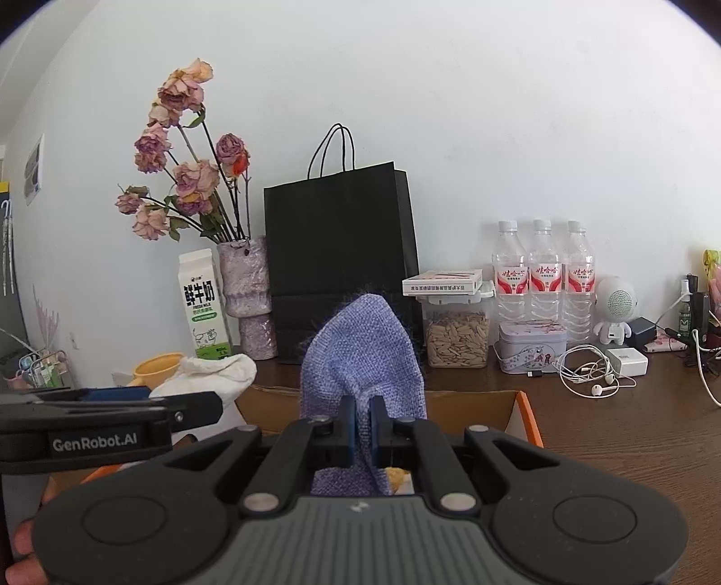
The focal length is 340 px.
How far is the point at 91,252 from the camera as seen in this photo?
0.937 metres

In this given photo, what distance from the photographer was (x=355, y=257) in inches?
20.28

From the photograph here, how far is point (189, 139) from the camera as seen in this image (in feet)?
2.156

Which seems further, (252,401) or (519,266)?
(519,266)

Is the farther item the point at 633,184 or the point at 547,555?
the point at 633,184

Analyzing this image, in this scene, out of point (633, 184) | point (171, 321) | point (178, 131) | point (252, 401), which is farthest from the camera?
point (171, 321)

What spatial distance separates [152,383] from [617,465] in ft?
1.857

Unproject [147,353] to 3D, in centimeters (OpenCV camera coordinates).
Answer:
(-70.0, 9.2, 93.4)

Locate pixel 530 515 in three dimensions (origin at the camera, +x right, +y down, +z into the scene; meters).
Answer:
(0.030, 0.034, 0.047)

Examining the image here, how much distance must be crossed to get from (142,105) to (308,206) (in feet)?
2.550

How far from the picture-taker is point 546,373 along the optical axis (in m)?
0.438

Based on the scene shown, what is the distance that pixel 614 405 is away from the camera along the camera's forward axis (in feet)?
1.052

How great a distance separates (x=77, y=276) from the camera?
101.5 cm

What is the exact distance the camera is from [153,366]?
0.458 m

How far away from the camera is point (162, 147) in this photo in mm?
440

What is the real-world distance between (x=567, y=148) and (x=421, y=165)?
0.888 feet

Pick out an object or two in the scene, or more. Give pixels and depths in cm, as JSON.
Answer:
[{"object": "purple cloth", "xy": [365, 356], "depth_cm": 15.3}, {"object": "brown wooden table", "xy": [631, 432], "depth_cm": 26.5}, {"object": "black paper bag", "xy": [338, 257], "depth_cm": 52.6}, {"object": "cardboard box", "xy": [518, 405], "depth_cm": 26.0}]

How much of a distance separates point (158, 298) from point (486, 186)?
882 mm
